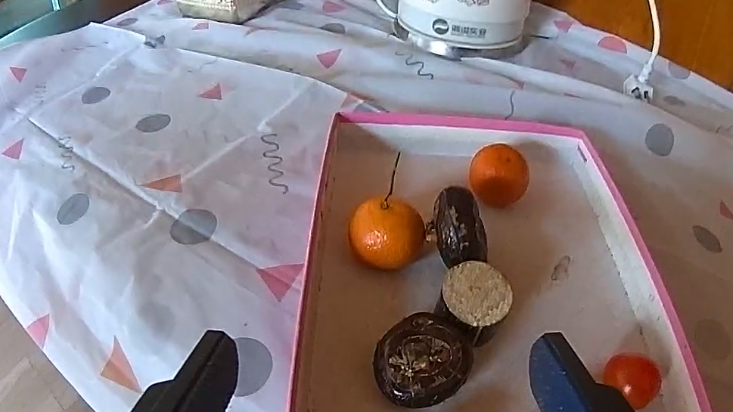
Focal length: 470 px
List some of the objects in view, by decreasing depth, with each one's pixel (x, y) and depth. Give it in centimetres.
1. kettle base: [443, 48]; 47.8 cm
2. white power plug: [635, 87]; 42.5 cm
3. red tomato: [637, 376]; 18.6 cm

